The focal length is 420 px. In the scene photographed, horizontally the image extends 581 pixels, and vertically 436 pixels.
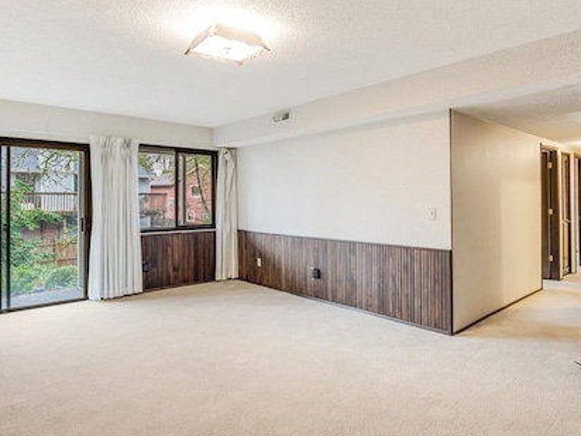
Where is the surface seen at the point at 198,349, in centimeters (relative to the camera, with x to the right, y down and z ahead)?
(-82, 118, 400)

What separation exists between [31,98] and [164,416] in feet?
14.1

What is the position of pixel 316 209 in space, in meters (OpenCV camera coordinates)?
(0.37, -0.12, 5.71)

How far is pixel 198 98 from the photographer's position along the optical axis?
515 centimetres

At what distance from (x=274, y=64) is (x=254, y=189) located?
3.29m

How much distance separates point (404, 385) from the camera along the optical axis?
9.98ft

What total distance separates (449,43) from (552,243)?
16.2ft

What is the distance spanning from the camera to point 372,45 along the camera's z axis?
127 inches

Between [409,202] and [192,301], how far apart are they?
3.21 metres

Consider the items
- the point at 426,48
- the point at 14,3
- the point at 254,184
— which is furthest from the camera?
the point at 254,184

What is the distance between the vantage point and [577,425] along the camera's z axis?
2386 millimetres

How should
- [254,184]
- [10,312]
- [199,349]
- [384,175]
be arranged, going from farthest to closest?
[254,184] → [10,312] → [384,175] → [199,349]

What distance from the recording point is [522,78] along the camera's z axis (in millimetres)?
3115

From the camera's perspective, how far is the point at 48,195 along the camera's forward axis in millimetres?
5971

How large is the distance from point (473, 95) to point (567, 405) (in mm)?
2440

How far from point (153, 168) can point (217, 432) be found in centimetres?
504

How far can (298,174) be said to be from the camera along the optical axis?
600cm

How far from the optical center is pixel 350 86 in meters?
4.47

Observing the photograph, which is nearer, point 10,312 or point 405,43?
point 405,43

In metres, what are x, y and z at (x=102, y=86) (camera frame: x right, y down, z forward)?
(-1.98, -1.41, 4.69)

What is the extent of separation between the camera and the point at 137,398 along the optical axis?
3077 mm

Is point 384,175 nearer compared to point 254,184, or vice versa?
point 384,175

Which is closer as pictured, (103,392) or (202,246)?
(103,392)
